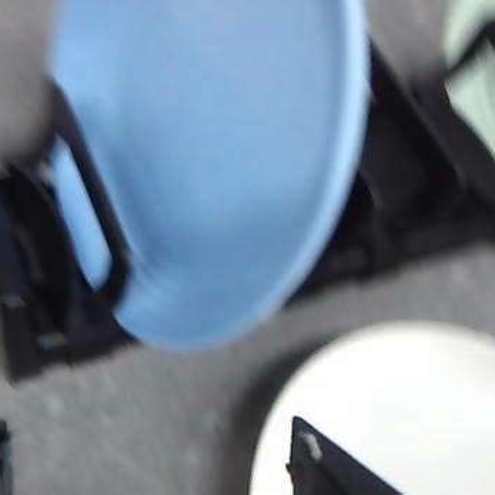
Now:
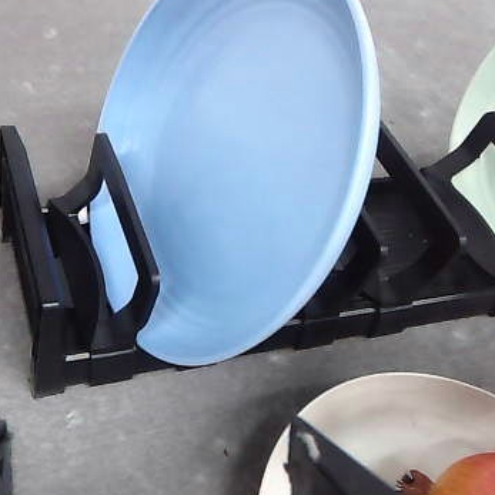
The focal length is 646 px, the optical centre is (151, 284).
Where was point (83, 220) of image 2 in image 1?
[47, 182]
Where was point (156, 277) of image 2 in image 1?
[127, 255]
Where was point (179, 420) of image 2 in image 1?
[165, 394]
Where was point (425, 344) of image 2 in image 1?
[422, 289]
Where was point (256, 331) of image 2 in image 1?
[240, 323]
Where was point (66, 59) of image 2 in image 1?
out of view
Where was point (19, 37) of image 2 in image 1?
out of view
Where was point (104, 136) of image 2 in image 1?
[61, 89]
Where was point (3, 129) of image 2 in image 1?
out of view
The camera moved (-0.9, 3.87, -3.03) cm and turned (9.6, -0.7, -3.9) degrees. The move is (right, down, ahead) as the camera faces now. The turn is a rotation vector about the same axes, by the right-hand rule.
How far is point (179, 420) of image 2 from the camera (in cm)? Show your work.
Same point in image 1: (165, 394)
Lens distortion: small
With the camera's turn undone = (165, 394) rotated by (-9.6, 0.7, 3.9) degrees = (162, 511)
Parallax in y = 511 - 420 = 91 px
Pixels from centre = 511 - 284 = 227 px
Depth = (focal length · move down - pixels from centre · move ahead) / parallax = (646 · 3.87 - 227 · (-3.03)) / 91 = (2500.02 - (-687.81)) / 91 = 3187.83 / 91 = 35.0 cm
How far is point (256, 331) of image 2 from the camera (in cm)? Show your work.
Same point in image 1: (240, 323)
Lens distortion: small
With the camera's turn undone = (240, 323) rotated by (-9.6, 0.7, 3.9) degrees = (244, 440)
Parallax in y = 440 - 331 = 109 px
Pixels from centre = 440 - 284 = 156 px
Depth = (focal length · move down - pixels from centre · move ahead) / parallax = (646 · 3.87 - 156 · (-3.03)) / 109 = (2500.02 - (-472.68)) / 109 = 2972.7 / 109 = 27.3 cm
